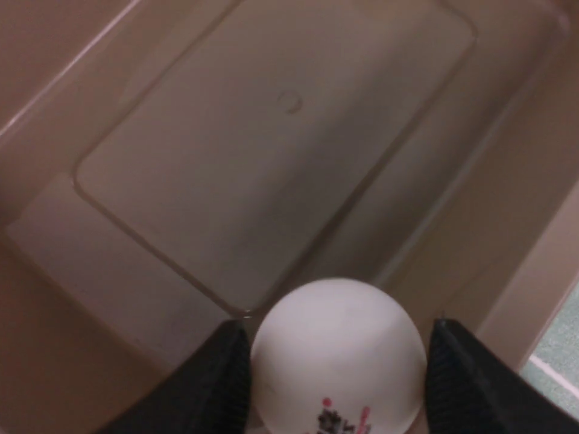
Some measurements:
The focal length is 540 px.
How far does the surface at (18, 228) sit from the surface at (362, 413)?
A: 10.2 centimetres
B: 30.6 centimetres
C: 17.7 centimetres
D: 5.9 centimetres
C

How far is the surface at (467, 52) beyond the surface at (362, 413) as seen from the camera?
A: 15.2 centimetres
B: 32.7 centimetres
A

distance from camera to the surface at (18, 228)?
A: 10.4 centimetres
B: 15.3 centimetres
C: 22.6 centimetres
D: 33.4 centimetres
C

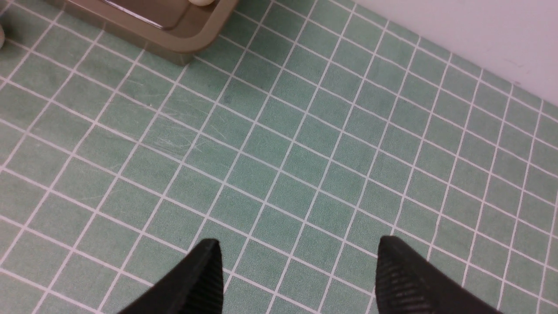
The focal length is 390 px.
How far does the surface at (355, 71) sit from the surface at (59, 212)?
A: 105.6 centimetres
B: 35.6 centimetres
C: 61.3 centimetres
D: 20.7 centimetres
B

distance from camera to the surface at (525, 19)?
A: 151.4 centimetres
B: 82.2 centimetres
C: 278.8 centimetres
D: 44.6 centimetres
D

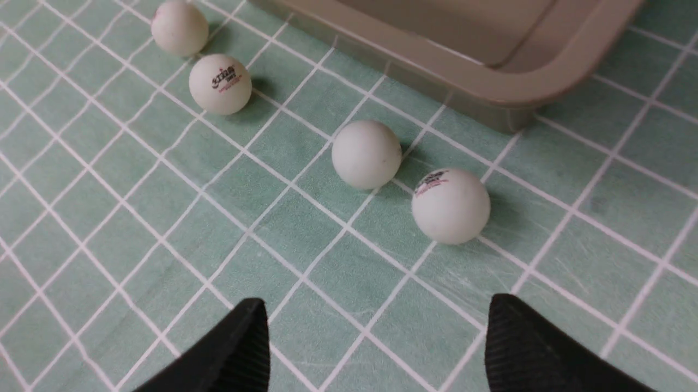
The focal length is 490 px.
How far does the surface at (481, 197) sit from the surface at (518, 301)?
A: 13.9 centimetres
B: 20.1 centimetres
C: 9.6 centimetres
A

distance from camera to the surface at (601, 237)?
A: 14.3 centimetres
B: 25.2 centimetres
B

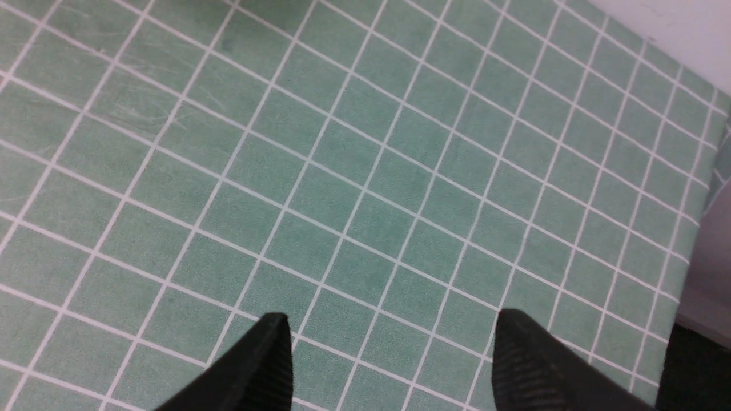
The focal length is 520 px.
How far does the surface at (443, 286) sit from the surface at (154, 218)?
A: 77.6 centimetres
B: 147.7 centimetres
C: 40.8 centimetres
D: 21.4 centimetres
D

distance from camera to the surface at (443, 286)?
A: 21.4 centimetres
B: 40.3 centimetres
B

